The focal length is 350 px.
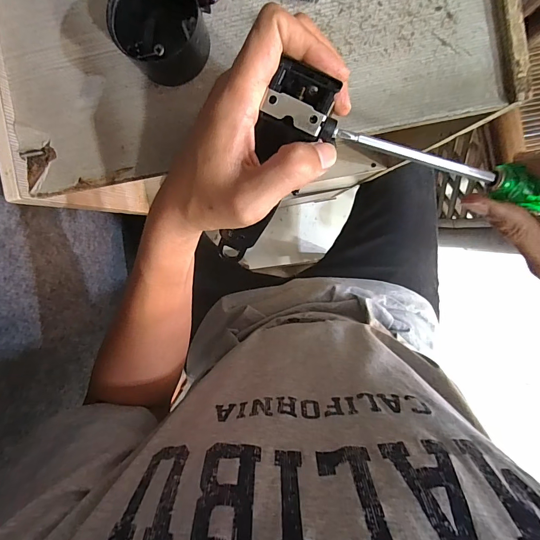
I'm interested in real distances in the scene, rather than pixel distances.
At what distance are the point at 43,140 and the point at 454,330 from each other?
0.624 metres

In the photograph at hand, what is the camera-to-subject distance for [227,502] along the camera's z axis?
8.78 inches

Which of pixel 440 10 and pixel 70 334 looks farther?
pixel 70 334

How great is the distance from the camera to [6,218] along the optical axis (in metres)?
0.398

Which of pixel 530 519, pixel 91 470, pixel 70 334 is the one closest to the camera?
pixel 530 519

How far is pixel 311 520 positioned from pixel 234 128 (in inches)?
8.68

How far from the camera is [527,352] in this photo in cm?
51.0

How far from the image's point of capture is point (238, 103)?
0.178m

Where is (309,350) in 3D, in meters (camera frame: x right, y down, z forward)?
(0.042, 0.088, 0.404)

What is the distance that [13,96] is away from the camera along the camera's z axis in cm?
26.0

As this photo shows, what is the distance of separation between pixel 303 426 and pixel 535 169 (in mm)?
231

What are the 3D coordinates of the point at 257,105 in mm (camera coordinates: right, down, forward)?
(-7, -88, 181)

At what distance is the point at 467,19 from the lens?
24.8 centimetres

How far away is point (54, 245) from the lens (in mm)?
483

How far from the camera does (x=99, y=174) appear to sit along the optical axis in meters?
0.270

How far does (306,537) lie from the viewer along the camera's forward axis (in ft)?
0.662

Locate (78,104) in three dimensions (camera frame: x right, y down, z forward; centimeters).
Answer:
(-15.4, -13.4, 26.1)

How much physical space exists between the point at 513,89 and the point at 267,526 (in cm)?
32.2

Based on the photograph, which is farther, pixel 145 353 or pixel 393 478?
pixel 145 353

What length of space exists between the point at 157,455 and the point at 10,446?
0.690 feet

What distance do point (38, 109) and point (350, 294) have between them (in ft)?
1.475

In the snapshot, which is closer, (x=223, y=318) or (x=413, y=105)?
(x=413, y=105)

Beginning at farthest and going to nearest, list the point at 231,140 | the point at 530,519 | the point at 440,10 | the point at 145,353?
the point at 145,353, the point at 440,10, the point at 530,519, the point at 231,140
